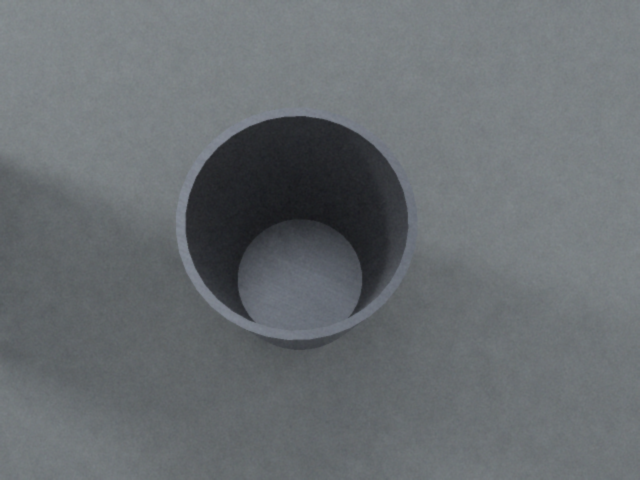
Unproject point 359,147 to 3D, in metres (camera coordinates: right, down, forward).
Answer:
(0.013, -0.031, 0.389)

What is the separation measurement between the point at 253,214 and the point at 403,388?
0.09 meters

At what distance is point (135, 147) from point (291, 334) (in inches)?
5.58

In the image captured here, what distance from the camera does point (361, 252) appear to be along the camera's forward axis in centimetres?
44.7

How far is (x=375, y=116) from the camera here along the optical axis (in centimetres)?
47.4

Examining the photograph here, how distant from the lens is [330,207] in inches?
17.40

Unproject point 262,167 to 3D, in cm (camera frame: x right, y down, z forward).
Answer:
(-2.0, -2.6, 41.1)

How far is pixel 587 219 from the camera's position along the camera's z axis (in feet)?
1.52

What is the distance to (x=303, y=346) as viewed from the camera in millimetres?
418

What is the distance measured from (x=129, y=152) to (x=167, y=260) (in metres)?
0.05

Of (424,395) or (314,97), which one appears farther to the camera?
(314,97)

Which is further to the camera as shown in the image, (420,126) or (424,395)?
(420,126)

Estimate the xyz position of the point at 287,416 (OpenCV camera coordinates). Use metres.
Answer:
(-0.012, 0.067, 0.442)

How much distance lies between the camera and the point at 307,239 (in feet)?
1.50

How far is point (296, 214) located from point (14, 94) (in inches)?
5.03

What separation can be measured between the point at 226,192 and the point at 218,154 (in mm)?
26

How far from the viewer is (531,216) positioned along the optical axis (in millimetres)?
463

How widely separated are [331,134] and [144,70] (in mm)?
122

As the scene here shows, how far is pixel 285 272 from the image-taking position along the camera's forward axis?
0.45m

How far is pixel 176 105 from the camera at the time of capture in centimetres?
47.5
